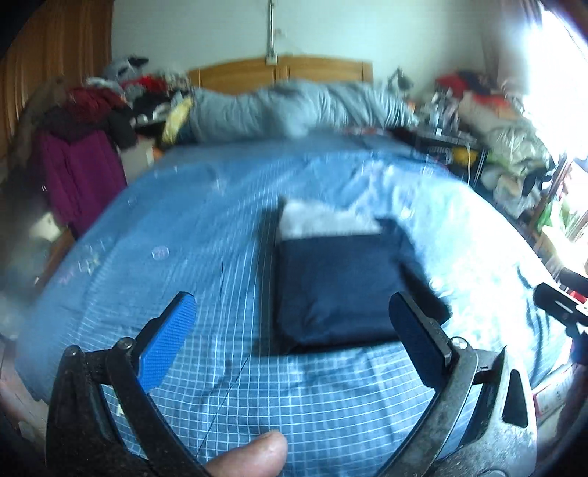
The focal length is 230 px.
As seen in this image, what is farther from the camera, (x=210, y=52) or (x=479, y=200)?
(x=210, y=52)

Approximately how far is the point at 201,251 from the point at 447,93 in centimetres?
206.7

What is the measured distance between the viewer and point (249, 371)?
263 millimetres

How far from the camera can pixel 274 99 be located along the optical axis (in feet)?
3.527

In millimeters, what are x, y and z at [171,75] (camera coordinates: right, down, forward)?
(-928, -1243, 1235)

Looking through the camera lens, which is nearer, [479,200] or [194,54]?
[479,200]

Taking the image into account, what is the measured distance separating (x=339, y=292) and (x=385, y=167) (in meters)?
0.670

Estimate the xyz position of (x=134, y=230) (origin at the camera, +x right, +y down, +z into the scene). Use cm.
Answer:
(-44.7, -0.9, 52.9)

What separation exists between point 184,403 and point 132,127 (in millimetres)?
1432

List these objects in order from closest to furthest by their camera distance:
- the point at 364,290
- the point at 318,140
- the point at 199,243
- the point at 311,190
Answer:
the point at 364,290 < the point at 199,243 < the point at 311,190 < the point at 318,140

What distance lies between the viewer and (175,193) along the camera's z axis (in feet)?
2.268

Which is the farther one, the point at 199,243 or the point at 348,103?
the point at 348,103

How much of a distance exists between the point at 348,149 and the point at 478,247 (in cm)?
73.8

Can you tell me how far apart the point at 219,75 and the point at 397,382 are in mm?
1960

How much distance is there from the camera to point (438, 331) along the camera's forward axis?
6.8 centimetres

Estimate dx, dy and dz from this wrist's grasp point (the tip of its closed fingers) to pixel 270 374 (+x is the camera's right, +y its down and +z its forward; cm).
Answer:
(-2.6, 15.8, 12.9)

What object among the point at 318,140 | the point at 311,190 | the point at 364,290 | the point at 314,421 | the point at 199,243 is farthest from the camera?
the point at 318,140

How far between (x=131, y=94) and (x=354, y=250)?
1798 mm

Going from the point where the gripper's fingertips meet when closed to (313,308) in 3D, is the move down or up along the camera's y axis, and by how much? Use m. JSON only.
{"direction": "down", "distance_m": 0.076}

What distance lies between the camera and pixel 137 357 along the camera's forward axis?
0.055 m

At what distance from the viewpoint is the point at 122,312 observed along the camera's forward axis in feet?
1.055

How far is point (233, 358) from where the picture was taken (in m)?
0.280

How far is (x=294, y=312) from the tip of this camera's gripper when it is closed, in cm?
19.9

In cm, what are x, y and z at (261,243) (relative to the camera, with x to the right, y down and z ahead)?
(-6.1, 2.1, 48.3)

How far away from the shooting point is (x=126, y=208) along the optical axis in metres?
0.639

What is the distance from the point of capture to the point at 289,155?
0.924m

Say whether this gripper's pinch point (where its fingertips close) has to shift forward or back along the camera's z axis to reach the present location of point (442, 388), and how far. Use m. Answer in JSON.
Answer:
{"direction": "back", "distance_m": 0.084}
